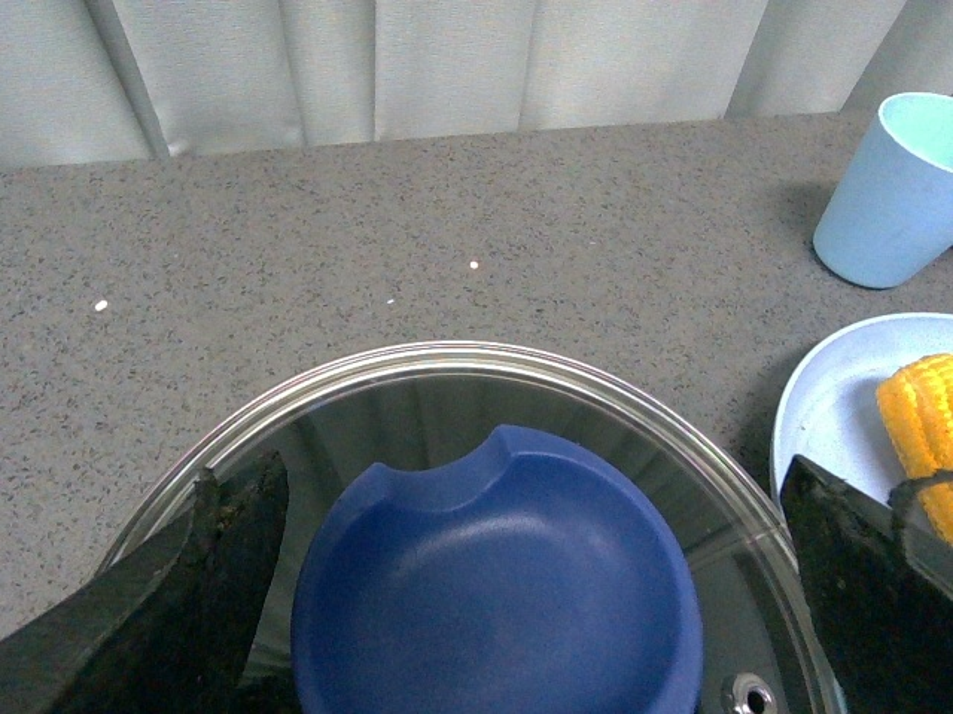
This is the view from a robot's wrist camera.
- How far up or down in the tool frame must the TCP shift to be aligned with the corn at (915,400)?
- You'd move 6.8 cm down.
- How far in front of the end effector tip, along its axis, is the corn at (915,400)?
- 12.6 cm forward.
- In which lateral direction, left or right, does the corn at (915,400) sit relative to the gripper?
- Looks like right.
